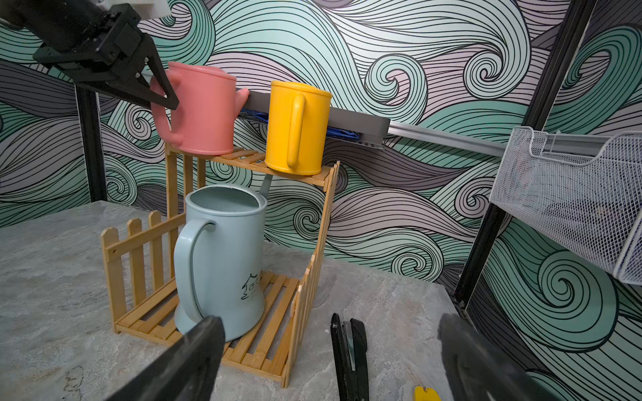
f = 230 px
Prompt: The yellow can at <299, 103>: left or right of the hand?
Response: That's left.

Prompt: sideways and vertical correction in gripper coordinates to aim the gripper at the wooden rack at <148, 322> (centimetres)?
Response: The gripper should go 29.2 centimetres left and 24.3 centimetres down.

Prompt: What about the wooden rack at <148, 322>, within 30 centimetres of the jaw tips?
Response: No

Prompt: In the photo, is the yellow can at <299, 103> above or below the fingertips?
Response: In the photo, the yellow can at <299, 103> is above the fingertips.

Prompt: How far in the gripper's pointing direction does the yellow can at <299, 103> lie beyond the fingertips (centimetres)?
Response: 25.5 centimetres.

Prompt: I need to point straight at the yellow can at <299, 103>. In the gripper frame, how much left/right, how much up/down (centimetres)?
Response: The alignment correction needed for the yellow can at <299, 103> in the tool frame is 3.8 centimetres left and 5.9 centimetres up.

